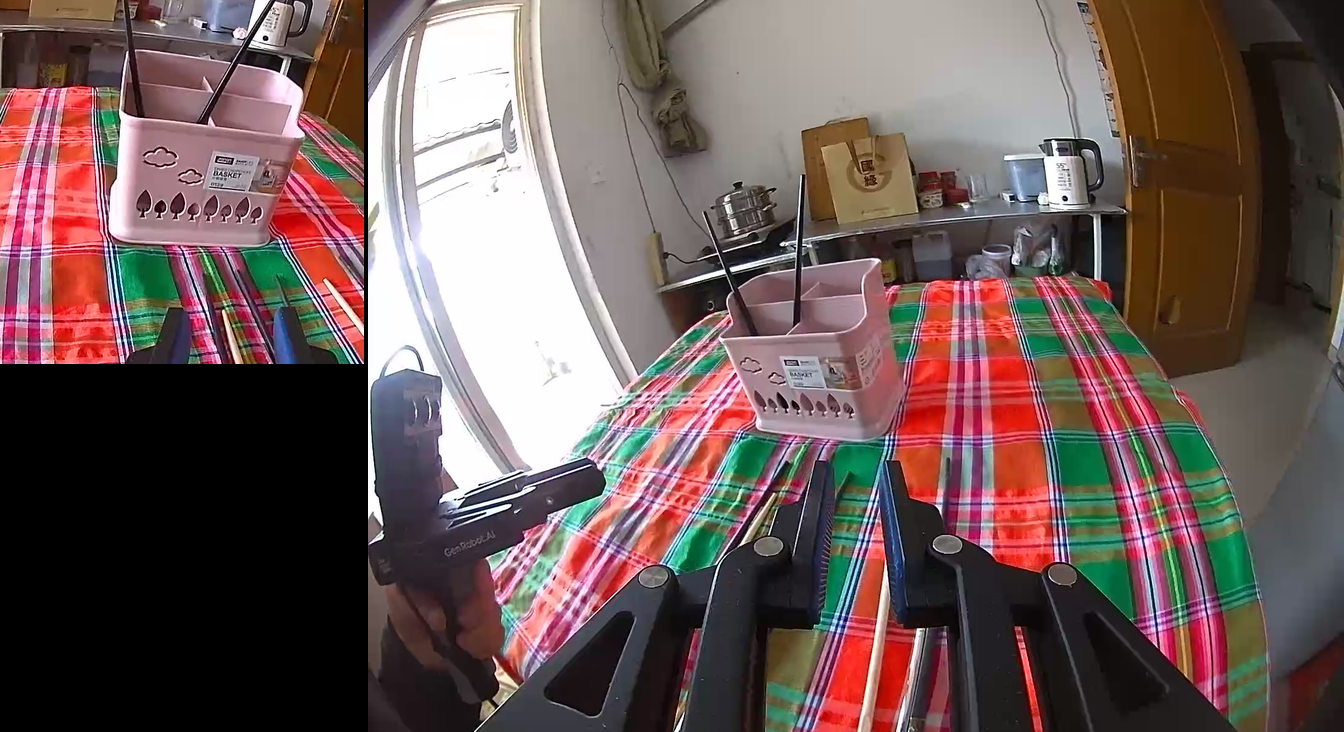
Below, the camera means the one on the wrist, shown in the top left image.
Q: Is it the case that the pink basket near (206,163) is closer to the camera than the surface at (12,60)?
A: yes
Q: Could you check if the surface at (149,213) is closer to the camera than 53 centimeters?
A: yes
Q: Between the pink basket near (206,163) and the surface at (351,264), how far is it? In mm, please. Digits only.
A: 174
